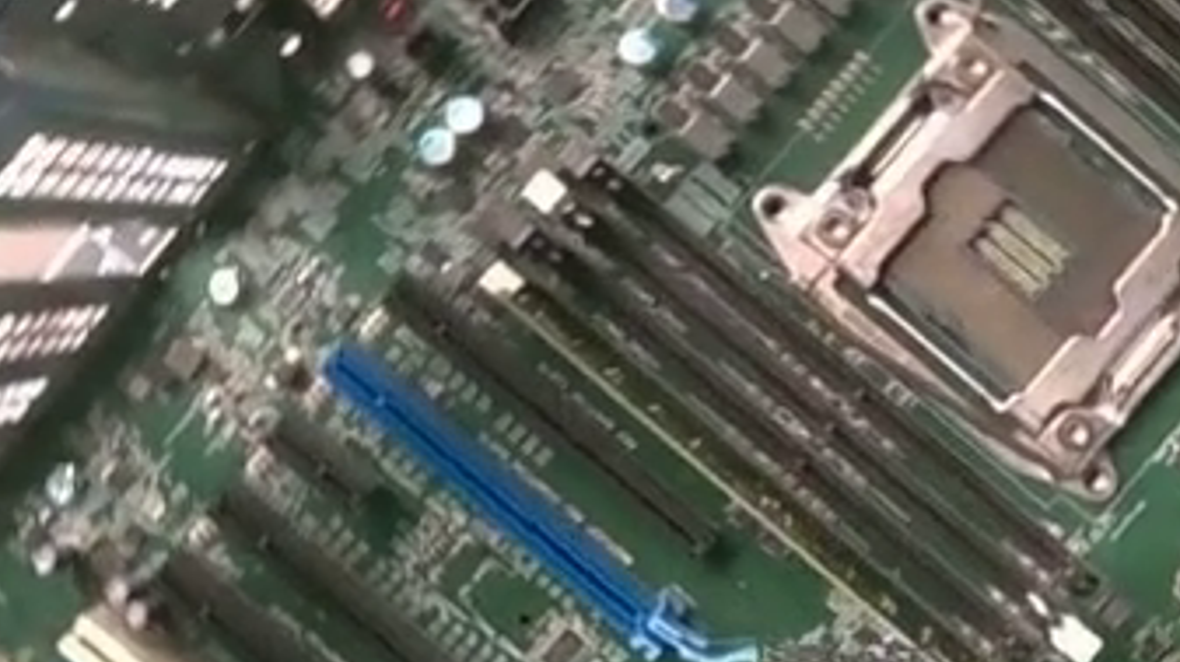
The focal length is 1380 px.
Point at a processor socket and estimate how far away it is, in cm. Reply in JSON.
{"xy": [1010, 239], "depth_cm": 30.7}
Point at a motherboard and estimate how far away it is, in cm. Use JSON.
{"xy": [831, 204], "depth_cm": 30.2}
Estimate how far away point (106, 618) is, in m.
0.301
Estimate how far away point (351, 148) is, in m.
0.309
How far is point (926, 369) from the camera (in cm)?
30.7
